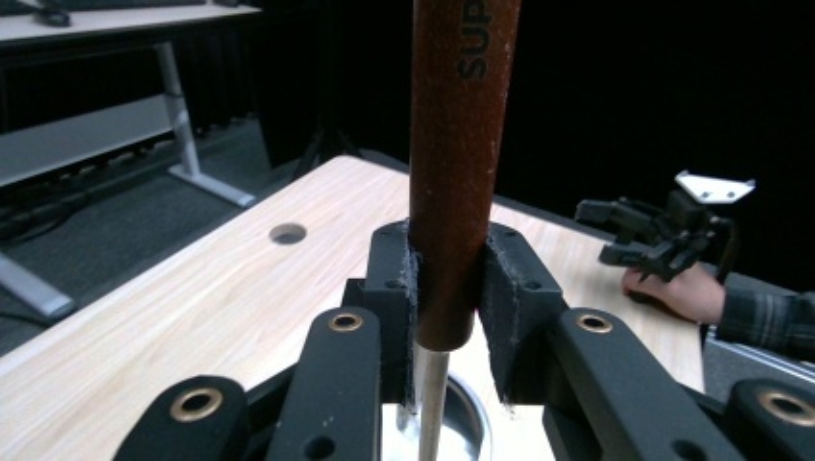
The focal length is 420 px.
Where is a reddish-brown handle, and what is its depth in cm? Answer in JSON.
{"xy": [466, 29], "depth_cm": 7.1}
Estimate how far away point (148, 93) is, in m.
1.82
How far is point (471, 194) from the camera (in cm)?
8.2
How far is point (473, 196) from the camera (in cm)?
8.2
